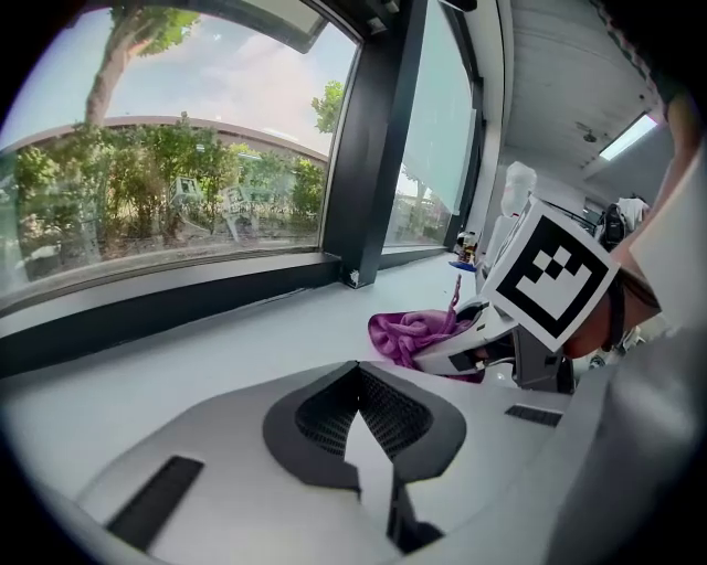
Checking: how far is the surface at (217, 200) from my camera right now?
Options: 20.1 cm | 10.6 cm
20.1 cm
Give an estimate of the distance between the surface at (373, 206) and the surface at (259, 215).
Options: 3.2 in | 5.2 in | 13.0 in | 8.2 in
8.2 in
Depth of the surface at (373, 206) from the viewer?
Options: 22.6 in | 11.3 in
11.3 in
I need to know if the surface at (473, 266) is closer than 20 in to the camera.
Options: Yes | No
No
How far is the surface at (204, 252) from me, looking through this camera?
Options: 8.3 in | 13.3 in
8.3 in
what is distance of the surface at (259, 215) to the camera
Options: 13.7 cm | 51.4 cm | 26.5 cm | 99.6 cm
26.5 cm
